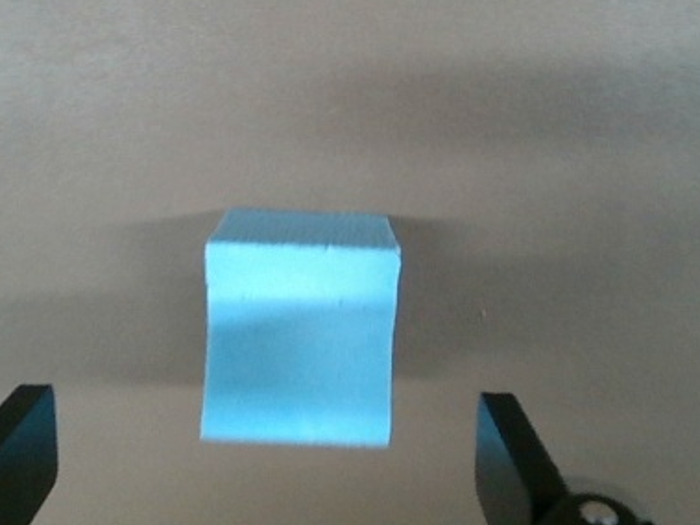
**Question:** Required end-effector translation to the blue block (millimetres)? Number only. Count right and up and forward as positive.
**Answer:** +7, +23, +46

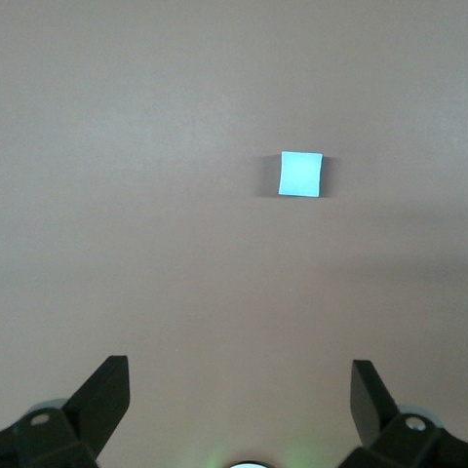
**Question:** Required end-effector translation to the blue block (millimetres)? Number only. Use signs: + is right and up and forward.
**Answer:** +63, +129, +392

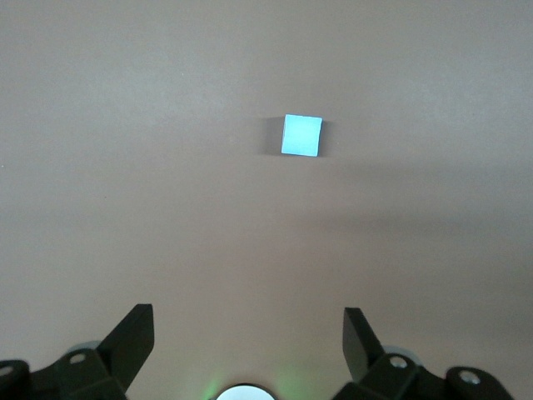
**Question:** Required end-effector translation to the blue block (millimetres)? Number only. Use signs: + is right and up and forward.
**Answer:** +61, +149, +368

